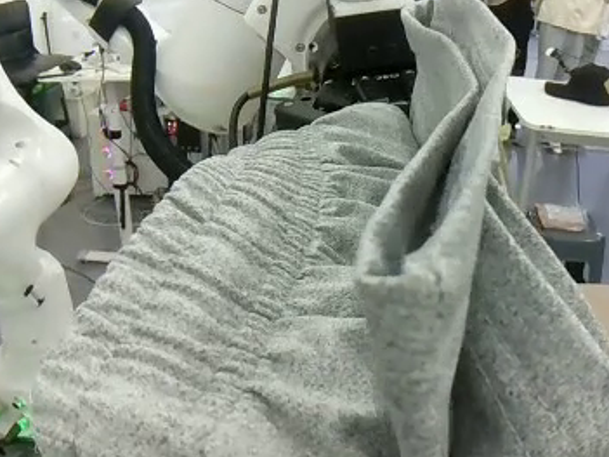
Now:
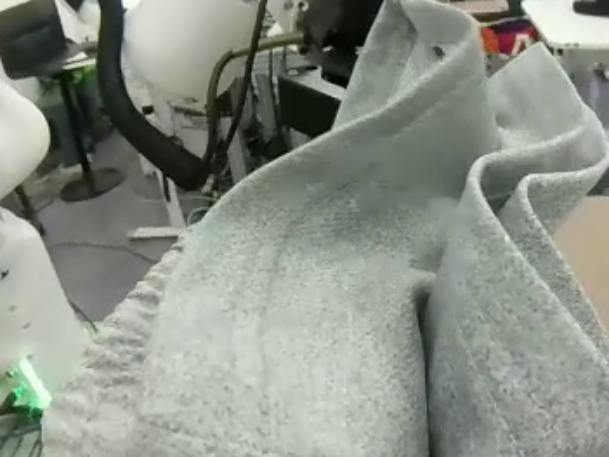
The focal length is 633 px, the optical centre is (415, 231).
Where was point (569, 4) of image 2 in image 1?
[542, 85]
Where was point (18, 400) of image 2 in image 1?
[22, 431]
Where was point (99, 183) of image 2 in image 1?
hidden
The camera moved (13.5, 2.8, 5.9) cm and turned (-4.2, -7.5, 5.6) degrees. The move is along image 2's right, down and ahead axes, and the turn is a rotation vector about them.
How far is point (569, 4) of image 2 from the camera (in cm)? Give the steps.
Same point in image 1: (542, 85)
Lens distortion: too large to triangulate
Depth by eye ≈ 196.1 cm
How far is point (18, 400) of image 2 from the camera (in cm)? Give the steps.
Same point in image 1: (22, 431)
Lens distortion: too large to triangulate
Depth by eye ≈ 70.3 cm
